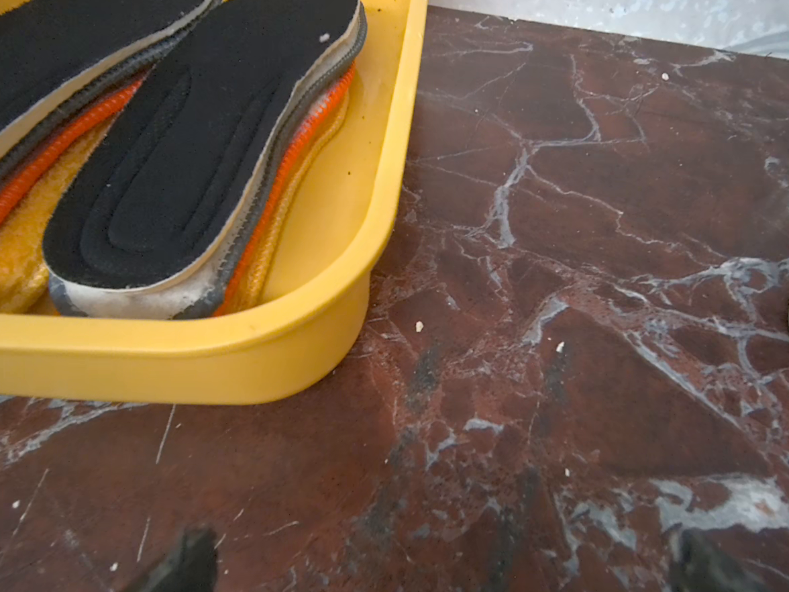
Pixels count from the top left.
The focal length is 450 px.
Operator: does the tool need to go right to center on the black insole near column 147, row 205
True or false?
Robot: False
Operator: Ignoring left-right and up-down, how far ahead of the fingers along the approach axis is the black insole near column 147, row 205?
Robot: 104 mm
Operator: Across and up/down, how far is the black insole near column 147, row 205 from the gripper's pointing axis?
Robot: Left: 112 mm / up: 38 mm
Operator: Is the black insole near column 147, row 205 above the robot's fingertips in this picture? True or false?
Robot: True
